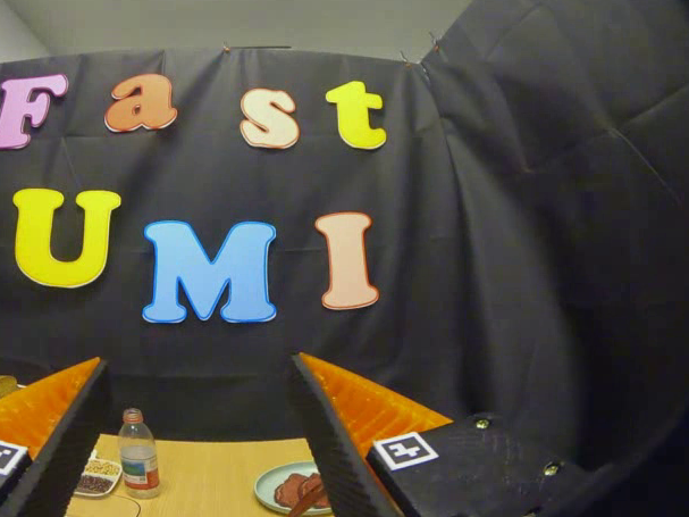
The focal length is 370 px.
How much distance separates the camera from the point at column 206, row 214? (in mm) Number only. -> 987
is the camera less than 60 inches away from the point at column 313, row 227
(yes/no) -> yes
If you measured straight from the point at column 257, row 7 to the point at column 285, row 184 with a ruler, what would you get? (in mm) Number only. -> 2262
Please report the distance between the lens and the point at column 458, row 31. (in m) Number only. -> 0.96
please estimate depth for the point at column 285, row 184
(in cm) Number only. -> 108
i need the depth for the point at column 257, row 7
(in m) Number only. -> 2.18
